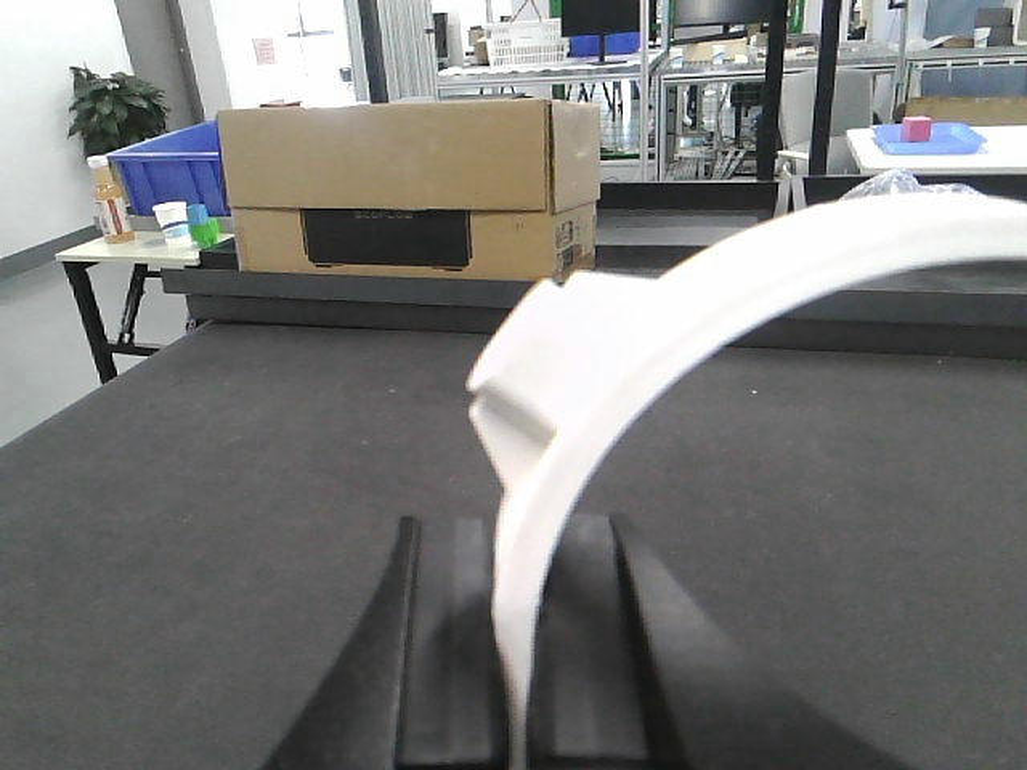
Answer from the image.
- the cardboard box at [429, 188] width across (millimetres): 216
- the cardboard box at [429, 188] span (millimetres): 500
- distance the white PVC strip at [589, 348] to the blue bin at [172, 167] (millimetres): 1849
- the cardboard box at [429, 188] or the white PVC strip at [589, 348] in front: white PVC strip
